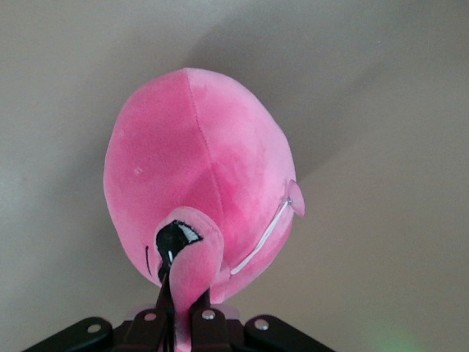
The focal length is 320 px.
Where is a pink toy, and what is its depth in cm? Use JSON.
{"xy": [201, 189], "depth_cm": 18.2}
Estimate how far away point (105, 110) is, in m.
0.323
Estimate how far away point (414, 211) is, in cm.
38.5
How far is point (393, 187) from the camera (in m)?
0.371
